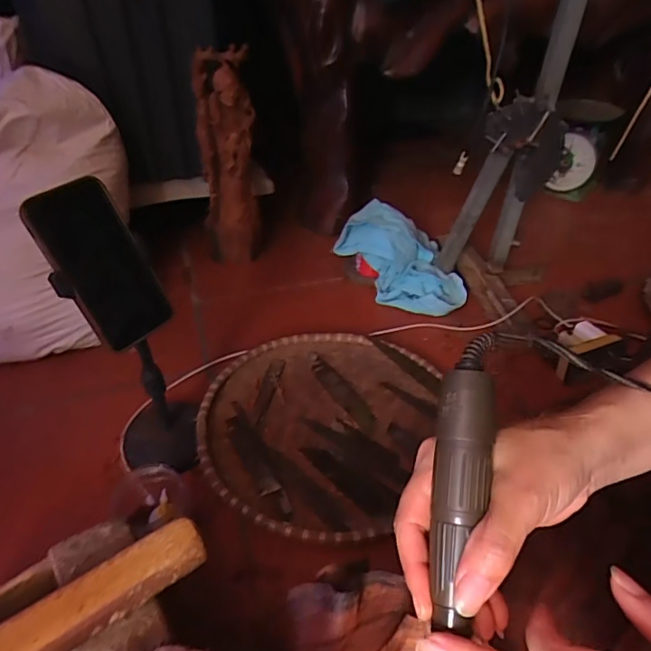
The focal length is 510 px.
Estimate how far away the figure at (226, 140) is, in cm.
96.1
